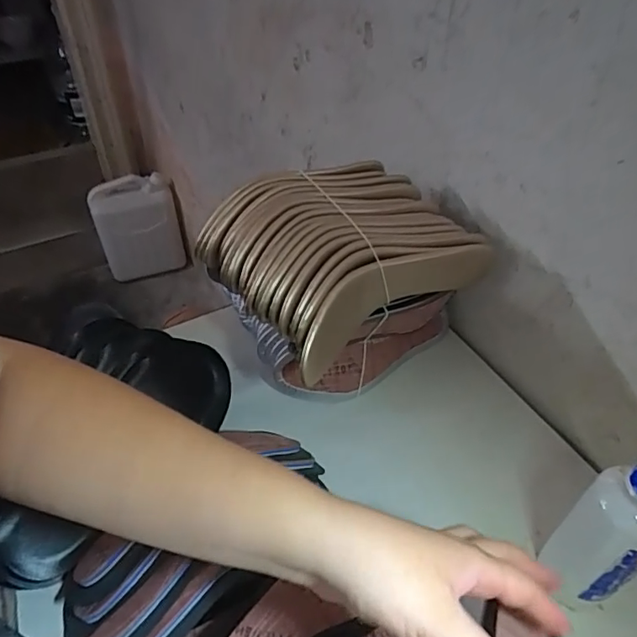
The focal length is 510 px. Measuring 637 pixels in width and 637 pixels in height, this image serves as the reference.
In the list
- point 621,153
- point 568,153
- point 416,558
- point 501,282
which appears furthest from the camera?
point 501,282

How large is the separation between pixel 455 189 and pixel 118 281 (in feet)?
5.283

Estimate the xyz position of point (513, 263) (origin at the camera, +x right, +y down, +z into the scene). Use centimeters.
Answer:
(19.3, -5.4, 50.6)

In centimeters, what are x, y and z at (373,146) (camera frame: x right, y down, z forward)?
(6.7, -20.8, 62.2)

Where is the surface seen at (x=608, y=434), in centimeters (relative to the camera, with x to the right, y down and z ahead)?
(27.6, 11.1, 48.7)

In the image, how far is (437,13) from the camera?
18.57 inches

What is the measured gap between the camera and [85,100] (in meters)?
1.798

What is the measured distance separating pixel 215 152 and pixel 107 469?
47.39 inches

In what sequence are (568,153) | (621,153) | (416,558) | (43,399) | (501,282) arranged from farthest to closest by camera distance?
(501,282)
(568,153)
(621,153)
(43,399)
(416,558)

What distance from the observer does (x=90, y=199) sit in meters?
1.653

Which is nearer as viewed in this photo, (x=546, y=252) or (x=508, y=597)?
(x=508, y=597)

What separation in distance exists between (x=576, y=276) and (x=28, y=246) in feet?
6.165

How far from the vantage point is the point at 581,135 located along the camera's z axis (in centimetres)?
40.6

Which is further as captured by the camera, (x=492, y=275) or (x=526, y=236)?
(x=492, y=275)

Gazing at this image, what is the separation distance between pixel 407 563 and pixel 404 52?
48.2cm

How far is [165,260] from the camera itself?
179.6cm

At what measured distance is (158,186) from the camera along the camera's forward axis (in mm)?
1691

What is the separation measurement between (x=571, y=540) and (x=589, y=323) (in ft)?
0.619

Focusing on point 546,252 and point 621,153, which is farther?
point 546,252

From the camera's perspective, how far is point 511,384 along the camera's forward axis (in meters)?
0.599

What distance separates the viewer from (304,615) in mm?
367

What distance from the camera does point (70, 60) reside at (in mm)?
1733

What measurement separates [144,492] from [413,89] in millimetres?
486
